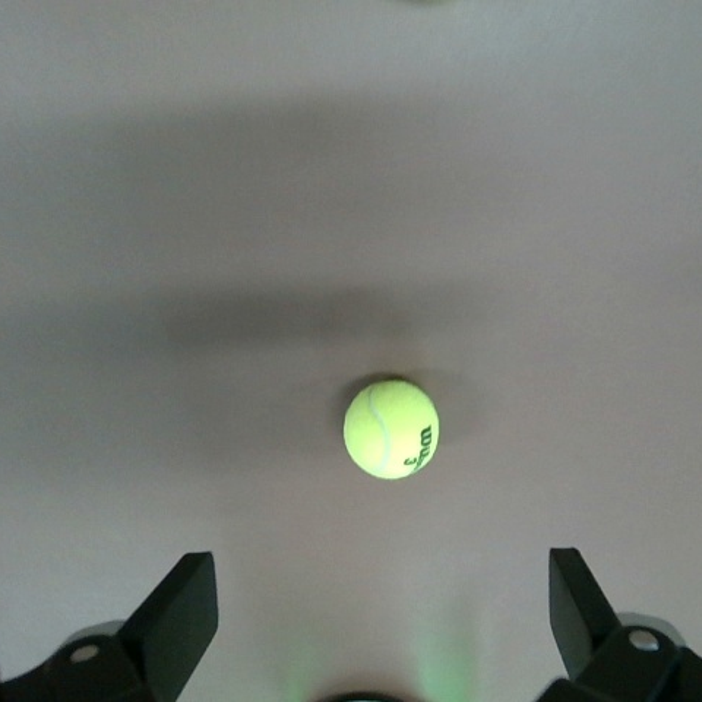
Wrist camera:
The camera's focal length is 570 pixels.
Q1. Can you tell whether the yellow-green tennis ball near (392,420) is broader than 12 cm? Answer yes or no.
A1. no

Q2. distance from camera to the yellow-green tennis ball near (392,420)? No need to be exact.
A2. 0.35 m

